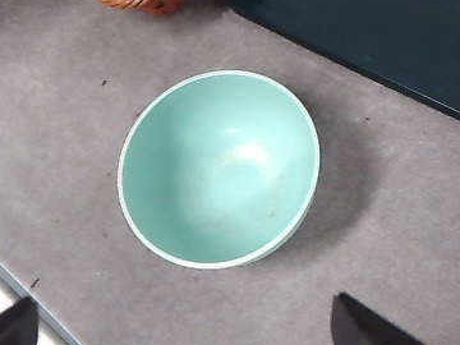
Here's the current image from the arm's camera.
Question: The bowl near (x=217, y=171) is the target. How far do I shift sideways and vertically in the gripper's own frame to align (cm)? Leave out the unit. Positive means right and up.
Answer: 2.2, -6.3

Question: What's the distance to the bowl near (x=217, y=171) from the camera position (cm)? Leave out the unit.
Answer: 38.1

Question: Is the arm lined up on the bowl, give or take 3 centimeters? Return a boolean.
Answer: false

